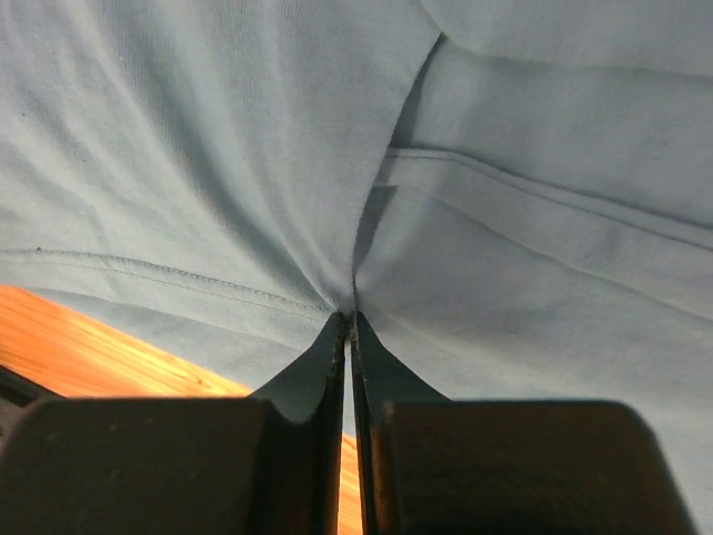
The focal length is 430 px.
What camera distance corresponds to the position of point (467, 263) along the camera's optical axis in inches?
5.11

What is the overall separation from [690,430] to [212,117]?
0.18 m

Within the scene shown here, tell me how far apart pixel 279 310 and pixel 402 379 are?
0.08 m

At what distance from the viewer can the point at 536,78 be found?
10.0 centimetres

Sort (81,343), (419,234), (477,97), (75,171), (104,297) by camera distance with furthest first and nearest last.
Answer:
(81,343), (104,297), (75,171), (419,234), (477,97)

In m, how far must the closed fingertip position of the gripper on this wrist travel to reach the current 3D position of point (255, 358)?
0.06

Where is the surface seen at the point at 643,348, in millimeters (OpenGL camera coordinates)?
(85, -24, -123)

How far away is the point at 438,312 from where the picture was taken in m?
0.14

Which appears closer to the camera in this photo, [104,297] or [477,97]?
[477,97]

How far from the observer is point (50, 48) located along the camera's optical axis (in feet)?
0.44

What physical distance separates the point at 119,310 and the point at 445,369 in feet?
0.49

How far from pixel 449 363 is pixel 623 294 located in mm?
59

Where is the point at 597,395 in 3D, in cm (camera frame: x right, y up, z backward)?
(7.8, -4.1, -13.6)

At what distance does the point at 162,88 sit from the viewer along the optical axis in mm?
128

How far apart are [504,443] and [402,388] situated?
53 millimetres

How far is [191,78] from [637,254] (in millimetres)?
132

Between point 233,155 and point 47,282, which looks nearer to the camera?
point 233,155

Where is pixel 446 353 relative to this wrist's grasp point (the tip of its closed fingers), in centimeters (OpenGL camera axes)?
(3.4, -1.0, 0.0)

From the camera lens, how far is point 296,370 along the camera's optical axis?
94 mm

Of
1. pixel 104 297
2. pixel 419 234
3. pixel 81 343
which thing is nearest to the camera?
pixel 419 234

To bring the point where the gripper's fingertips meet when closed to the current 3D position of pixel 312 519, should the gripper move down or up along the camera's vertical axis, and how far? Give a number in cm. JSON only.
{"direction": "down", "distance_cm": 1.7}

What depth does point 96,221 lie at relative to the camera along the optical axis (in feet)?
0.56

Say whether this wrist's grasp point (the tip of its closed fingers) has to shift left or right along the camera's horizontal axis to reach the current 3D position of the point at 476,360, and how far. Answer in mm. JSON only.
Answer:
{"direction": "right", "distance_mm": 43}

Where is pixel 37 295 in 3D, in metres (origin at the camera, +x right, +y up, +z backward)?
(-0.158, -0.015, -0.214)

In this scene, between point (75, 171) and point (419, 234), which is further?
point (75, 171)

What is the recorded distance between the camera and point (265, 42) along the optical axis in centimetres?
11.2

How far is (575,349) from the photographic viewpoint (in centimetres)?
12.9
